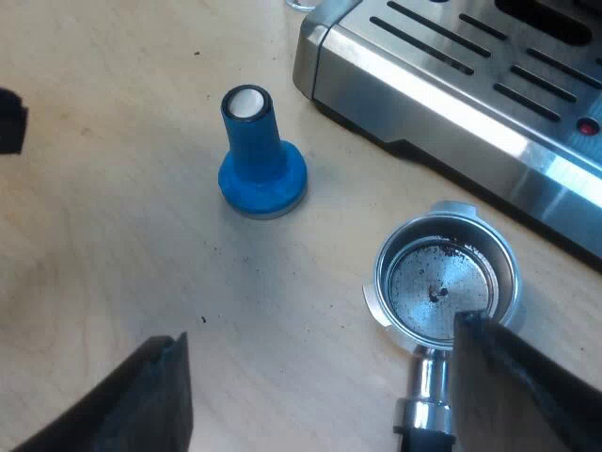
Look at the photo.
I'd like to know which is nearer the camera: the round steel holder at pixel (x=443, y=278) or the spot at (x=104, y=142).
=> The round steel holder at pixel (x=443, y=278).
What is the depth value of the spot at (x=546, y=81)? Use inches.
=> 11 inches.
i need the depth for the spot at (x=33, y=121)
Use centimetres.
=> 37 centimetres.
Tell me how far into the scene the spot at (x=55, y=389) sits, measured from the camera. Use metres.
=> 0.29 metres.
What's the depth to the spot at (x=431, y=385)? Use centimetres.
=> 24 centimetres.
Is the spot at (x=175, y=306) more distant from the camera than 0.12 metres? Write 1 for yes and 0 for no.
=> 1
